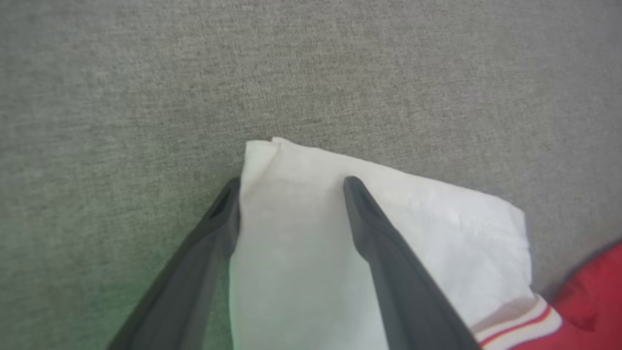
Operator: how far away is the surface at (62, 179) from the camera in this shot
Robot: Approximately 8.0 centimeters.
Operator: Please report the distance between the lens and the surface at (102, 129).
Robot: Approximately 8.3 centimeters.
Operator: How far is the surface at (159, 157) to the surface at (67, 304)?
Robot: Approximately 6.0 centimeters.
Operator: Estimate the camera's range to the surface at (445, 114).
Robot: Approximately 11.9 centimeters.
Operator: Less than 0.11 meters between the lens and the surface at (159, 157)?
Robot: Yes.
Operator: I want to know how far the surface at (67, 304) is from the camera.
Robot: Approximately 8.1 centimeters.
